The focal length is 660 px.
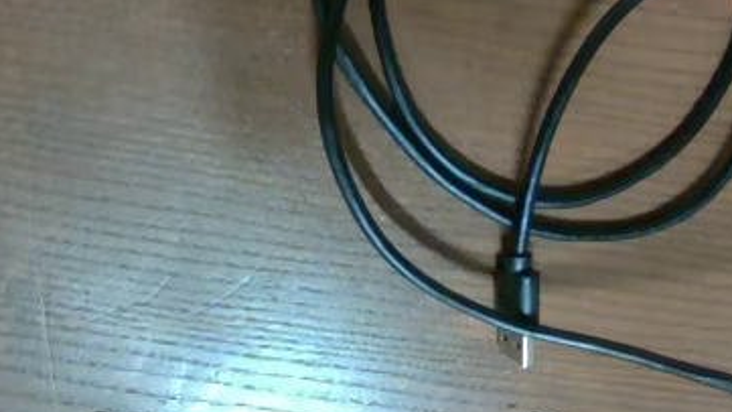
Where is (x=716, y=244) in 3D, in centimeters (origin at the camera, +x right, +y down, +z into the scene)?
(11.2, 1.2, 21.7)

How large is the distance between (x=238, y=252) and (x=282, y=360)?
0.038 meters

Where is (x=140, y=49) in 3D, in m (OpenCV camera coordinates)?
(-0.062, -0.043, 0.179)

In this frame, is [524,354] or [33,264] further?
[524,354]

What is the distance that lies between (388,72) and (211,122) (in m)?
0.052

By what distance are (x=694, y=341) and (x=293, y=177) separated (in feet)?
0.474

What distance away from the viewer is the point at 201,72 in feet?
0.600

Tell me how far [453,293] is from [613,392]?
0.239ft

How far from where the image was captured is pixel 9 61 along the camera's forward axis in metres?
0.175

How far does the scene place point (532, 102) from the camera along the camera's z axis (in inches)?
7.81

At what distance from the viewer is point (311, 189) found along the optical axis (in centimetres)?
19.4

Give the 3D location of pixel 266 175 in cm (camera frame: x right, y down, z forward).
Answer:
(-2.9, -0.9, 19.2)

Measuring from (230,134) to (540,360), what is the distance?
0.123 m

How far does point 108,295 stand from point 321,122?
0.082 meters

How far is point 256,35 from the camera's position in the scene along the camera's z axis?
18.3cm

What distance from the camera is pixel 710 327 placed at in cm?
22.3

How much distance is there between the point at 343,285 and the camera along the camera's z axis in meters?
0.202

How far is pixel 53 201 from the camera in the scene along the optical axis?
18.5 centimetres

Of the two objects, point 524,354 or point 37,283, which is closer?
point 37,283

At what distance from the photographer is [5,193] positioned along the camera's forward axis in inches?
7.17
